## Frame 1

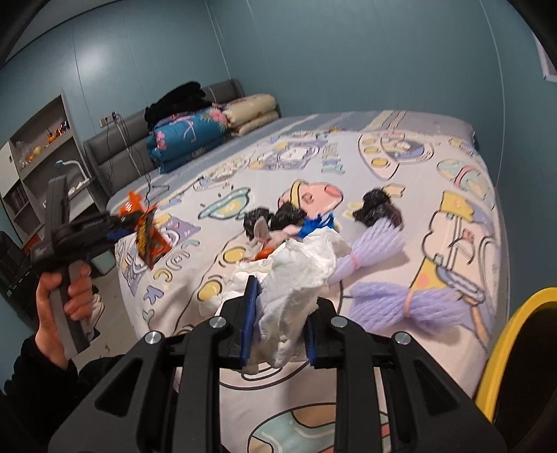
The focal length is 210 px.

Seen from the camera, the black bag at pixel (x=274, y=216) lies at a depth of 0.4 meters.
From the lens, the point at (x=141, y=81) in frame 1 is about 1.4 meters away.
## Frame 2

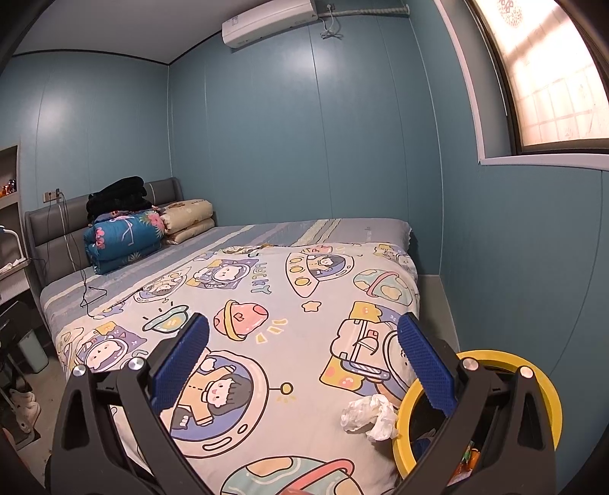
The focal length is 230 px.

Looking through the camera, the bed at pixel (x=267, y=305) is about 0.6 meters away.
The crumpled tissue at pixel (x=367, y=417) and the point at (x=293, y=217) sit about 1.8 meters from each other.
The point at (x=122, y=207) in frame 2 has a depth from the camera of 1.3 meters.
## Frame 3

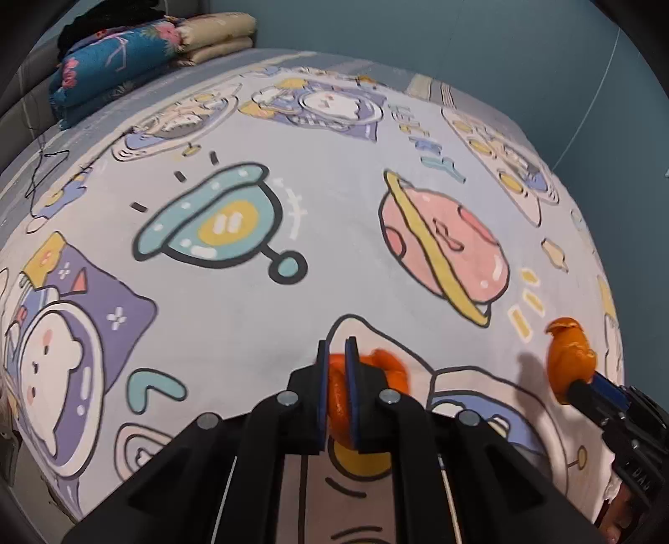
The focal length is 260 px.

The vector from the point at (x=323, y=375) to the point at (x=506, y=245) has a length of 0.3 meters.
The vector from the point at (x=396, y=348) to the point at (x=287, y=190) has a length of 0.2 meters.
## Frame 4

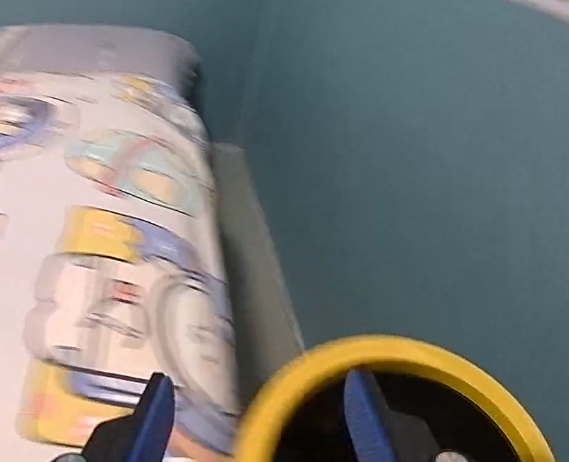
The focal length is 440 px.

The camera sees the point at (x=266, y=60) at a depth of 1.5 meters.
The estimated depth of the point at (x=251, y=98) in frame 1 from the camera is 1.8 meters.
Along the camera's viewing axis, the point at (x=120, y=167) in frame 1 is 1.5 meters out.
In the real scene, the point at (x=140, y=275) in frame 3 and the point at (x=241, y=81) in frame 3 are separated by 0.5 meters, point to point.
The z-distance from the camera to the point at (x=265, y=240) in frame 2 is 1.5 meters.
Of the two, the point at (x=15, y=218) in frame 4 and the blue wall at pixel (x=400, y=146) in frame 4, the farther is the blue wall at pixel (x=400, y=146) in frame 4.
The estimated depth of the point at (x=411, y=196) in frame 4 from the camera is 0.7 meters.
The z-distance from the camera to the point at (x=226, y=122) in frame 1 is 1.6 meters.
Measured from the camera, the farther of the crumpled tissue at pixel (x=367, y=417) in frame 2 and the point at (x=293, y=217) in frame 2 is the point at (x=293, y=217) in frame 2.
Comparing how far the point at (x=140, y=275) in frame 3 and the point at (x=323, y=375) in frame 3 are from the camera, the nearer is the point at (x=323, y=375) in frame 3.
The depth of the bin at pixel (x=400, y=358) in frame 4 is 0.3 meters.
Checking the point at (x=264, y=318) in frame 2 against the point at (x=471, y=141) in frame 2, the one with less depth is the point at (x=264, y=318) in frame 2.
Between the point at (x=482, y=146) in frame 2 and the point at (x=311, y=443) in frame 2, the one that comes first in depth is the point at (x=311, y=443) in frame 2.
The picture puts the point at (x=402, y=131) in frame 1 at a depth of 0.7 meters.
